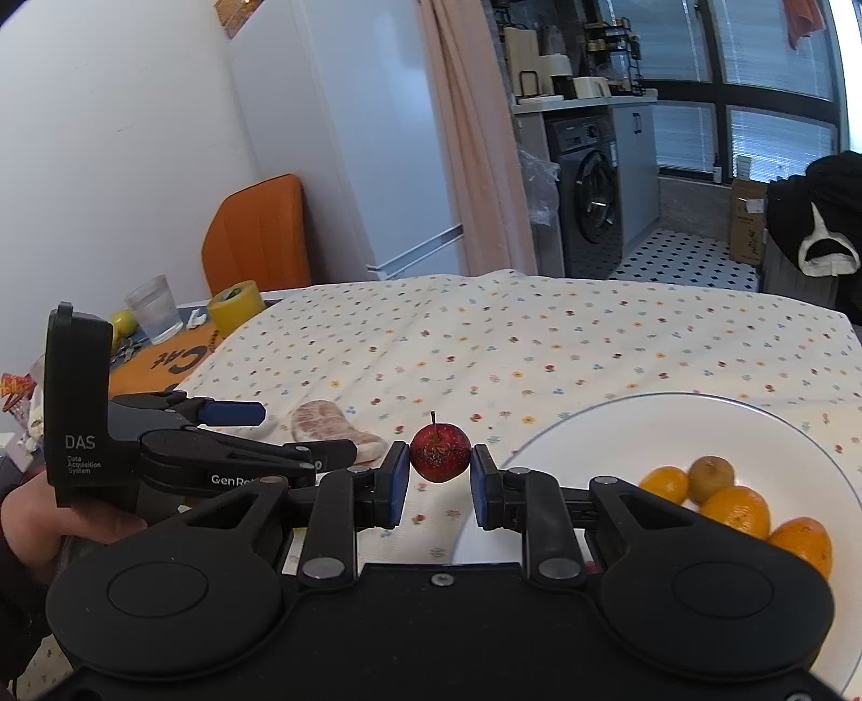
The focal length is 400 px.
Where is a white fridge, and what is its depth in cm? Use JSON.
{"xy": [366, 135], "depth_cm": 84.9}
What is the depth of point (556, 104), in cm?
125.2
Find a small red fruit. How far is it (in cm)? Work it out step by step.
Position in the image: (439, 452)
Edges: (422, 477), (458, 427)
Apparent size = √((458 - 422)² + (477 - 427)²) = 62 px
True size ≈ 2.2 cm
Depth = focal length × true size / apparent size = 400 × 2.2 / 62 = 14.2 cm
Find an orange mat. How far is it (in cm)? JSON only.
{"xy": [161, 361], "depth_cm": 49.7}
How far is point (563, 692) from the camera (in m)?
0.033
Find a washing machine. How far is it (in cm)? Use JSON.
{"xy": [590, 196], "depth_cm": 154.9}
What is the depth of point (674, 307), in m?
0.330
